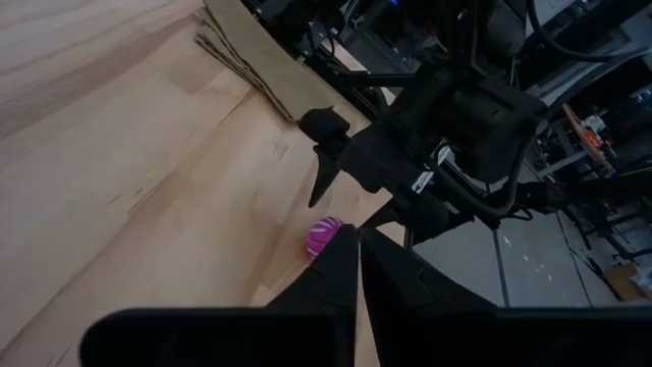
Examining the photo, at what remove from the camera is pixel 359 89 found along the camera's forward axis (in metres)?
0.688

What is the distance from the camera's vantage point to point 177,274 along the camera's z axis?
299 mm

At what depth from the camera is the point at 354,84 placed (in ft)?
2.209

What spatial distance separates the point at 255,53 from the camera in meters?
0.532

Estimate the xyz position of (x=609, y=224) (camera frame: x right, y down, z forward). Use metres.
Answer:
(4.395, 0.592, 5.093)

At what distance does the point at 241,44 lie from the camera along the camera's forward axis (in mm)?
520

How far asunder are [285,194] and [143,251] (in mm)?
186

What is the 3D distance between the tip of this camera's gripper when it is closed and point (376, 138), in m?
0.218

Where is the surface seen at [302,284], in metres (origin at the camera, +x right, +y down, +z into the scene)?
(-0.005, 0.020, 0.067)

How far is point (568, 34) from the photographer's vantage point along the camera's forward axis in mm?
509

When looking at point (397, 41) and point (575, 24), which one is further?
point (397, 41)

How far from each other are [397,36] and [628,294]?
469.3 centimetres

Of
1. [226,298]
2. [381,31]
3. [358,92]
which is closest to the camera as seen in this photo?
[226,298]

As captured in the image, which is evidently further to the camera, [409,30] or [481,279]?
[409,30]

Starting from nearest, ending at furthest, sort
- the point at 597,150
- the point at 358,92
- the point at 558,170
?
1. the point at 358,92
2. the point at 597,150
3. the point at 558,170

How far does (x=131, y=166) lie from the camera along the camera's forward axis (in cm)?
32.3

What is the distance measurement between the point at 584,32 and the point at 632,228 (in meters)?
6.098

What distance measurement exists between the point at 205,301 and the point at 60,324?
104 millimetres

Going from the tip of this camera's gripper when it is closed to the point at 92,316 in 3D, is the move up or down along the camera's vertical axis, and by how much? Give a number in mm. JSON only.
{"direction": "down", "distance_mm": 79}

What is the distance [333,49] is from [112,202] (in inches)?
21.18

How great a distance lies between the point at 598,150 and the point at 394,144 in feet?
20.358

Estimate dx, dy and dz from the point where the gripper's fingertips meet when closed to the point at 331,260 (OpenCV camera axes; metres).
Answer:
(-0.009, -0.002, -0.032)

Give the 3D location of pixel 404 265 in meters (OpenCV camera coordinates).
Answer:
(0.018, 0.018, 0.076)

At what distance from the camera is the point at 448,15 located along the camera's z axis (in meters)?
0.291

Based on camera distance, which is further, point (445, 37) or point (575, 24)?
point (575, 24)

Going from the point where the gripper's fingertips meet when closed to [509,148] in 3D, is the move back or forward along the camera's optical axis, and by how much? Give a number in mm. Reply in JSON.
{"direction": "forward", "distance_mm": 161}

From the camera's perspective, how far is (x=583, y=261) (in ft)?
15.138
